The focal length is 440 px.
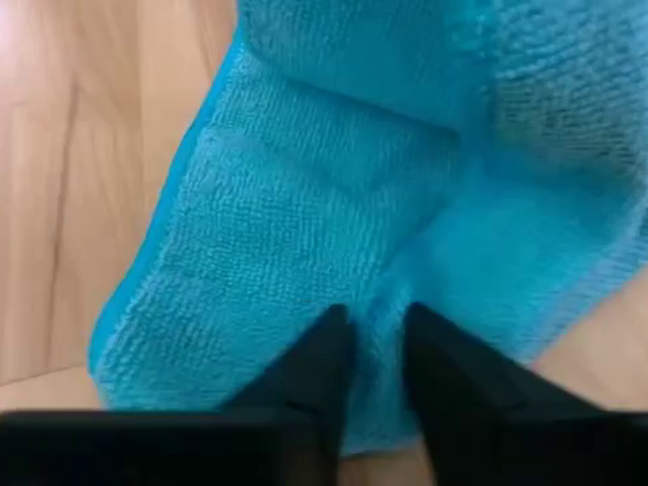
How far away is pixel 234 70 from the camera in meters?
0.148

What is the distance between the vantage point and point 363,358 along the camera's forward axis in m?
0.099

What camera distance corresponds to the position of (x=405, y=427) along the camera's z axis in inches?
3.77

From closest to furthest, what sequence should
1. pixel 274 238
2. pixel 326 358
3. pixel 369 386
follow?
pixel 326 358, pixel 369 386, pixel 274 238

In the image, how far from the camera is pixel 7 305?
0.120 m

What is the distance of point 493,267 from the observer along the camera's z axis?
10.4 centimetres

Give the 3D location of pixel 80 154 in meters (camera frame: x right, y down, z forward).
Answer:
(-0.081, -0.029, 0.146)

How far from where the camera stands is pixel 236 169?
13.1cm

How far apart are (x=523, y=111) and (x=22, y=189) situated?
0.148m

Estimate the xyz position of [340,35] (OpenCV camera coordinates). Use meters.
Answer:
(0.005, -0.056, 0.118)

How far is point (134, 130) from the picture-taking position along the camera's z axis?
0.151 metres

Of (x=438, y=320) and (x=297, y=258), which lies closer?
(x=438, y=320)

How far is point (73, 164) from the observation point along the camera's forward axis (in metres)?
0.145

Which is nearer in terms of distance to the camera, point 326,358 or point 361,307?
point 326,358

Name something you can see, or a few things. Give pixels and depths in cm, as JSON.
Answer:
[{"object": "blue towel", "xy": [373, 292], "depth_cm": 11.0}]

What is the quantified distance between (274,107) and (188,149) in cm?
3.1

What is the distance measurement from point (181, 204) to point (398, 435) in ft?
0.275

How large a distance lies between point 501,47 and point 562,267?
2.03 inches
